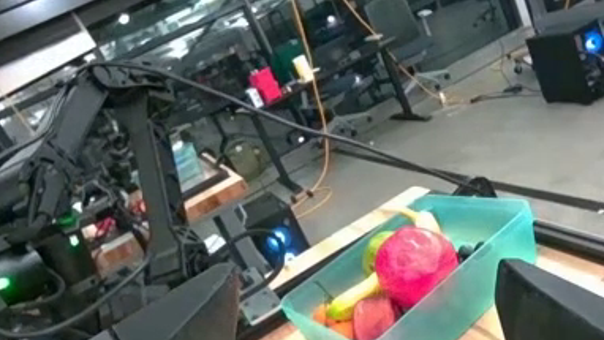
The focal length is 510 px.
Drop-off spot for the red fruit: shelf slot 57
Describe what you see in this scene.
A teal bin holding colourful fruit- and vegetable-like items, including a big pinkish-red round one, sits on a wooden surface near the gripper's dark fingers. A black robot arm with cables stands on the left. Behind them is a room with a grey floor, a desk, office chairs and an orange cord.
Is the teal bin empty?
No, it has items in it.
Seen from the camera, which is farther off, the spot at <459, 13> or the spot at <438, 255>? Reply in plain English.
In terms of distance to the camera, between the spot at <459, 13> and the spot at <438, 255> the larger belongs to the spot at <459, 13>.
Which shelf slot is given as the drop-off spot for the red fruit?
The red fruit should go in shelf slot 57.
